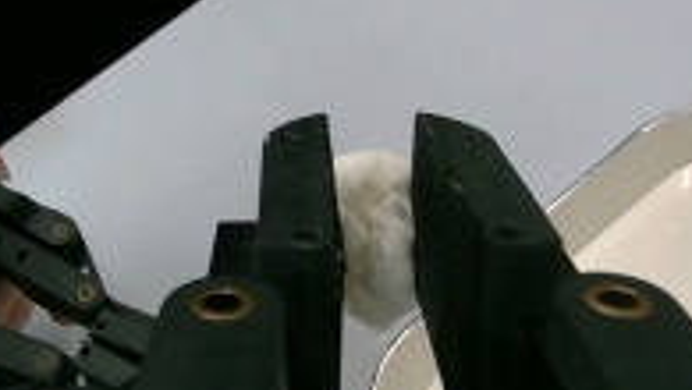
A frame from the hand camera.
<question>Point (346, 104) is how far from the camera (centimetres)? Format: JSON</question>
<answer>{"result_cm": 35.6}</answer>
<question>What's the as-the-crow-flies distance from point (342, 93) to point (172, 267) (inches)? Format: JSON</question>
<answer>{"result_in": 4.4}</answer>
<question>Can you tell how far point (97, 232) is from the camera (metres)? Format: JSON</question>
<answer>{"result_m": 0.385}</answer>
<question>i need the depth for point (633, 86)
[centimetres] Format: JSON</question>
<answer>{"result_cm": 28.1}</answer>
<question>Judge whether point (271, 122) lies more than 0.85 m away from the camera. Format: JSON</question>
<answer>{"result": false}</answer>
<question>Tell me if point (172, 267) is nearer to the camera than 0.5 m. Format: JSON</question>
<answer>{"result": true}</answer>
